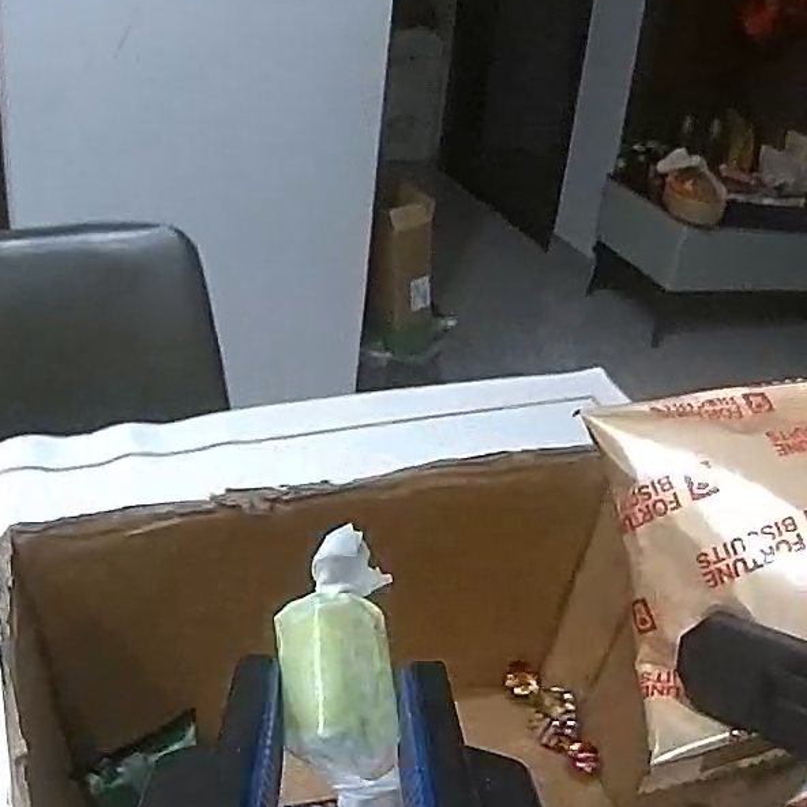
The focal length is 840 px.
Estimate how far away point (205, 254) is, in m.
1.306
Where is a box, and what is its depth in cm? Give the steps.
Pixel: (398, 293)
Opposite edges: (398, 338), (402, 182)
Size in pixels = sqrt((402 - 398)^2 + (338 - 182)^2) = 156 px
Actual size: about 29.0 cm
Depth = focal length * actual size / size in pixels = 840 * 29.0 / 156 = 156.2 cm
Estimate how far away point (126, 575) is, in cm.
26.9
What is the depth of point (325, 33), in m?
1.139
